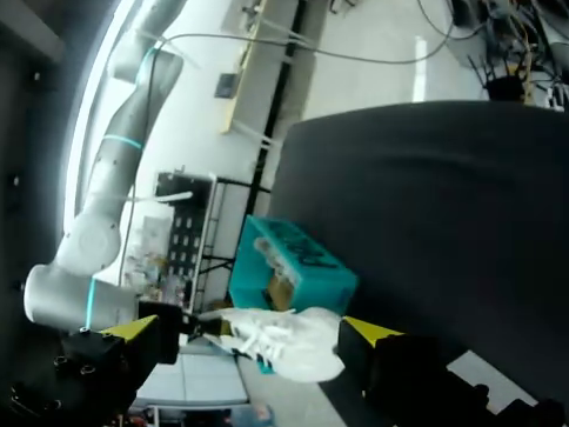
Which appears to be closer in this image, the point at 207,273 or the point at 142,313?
the point at 142,313

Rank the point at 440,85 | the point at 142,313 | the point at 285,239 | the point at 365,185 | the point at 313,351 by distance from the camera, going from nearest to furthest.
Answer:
the point at 313,351
the point at 142,313
the point at 365,185
the point at 285,239
the point at 440,85

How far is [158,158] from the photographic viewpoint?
2.76 meters

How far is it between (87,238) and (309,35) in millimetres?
3549

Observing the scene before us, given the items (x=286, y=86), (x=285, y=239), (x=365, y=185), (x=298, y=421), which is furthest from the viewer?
(x=286, y=86)

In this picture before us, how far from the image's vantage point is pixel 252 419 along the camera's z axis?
5.908ft

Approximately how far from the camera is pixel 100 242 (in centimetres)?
30.3

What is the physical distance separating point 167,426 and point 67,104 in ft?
13.37

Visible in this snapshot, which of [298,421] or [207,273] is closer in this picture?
[298,421]

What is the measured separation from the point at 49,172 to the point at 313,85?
3312 mm

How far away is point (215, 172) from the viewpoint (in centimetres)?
310.8

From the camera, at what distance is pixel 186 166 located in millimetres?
2931

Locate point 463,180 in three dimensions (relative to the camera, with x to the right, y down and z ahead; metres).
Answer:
(0.303, -0.059, 0.335)

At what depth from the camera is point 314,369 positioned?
260 mm

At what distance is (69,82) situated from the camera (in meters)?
1.81

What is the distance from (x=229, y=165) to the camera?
3164mm

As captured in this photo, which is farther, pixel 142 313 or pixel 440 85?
pixel 440 85

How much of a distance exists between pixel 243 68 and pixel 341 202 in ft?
8.06

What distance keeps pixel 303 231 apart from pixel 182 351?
3.12 meters

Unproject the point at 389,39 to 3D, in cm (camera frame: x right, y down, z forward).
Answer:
(87.8, -137.3, 148.0)

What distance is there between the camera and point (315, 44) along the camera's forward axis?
2571mm

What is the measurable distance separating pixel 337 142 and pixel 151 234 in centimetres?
267.0

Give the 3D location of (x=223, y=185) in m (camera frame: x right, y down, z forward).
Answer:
(-0.793, -0.378, 3.199)
